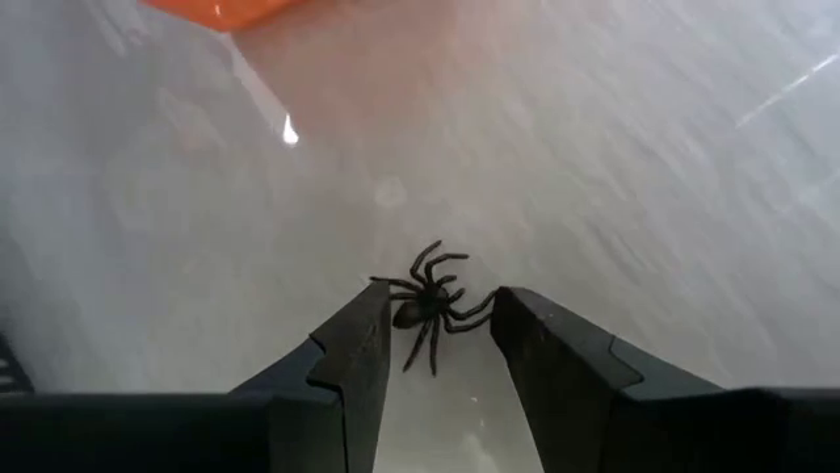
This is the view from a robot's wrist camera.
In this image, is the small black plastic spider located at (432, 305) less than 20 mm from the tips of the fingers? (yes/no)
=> yes
